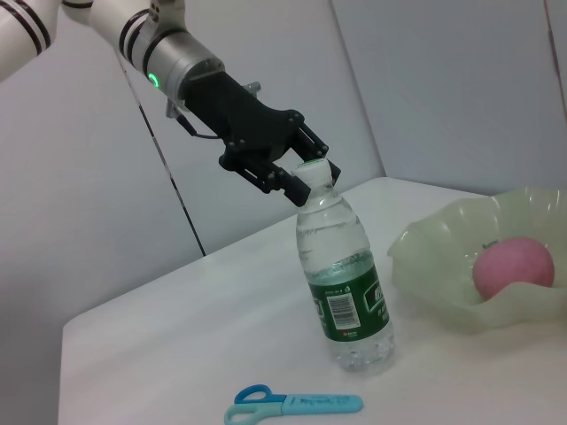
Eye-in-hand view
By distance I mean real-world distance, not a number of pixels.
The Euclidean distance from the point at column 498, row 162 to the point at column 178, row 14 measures 18 inches.
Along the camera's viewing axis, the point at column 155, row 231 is 35 inches out.
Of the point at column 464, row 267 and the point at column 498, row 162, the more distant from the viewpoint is the point at column 498, row 162.
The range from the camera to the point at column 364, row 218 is 32 inches.
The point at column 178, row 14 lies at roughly 18 inches from the camera.
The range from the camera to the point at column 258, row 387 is 20 inches.
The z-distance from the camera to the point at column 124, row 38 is 18 inches.
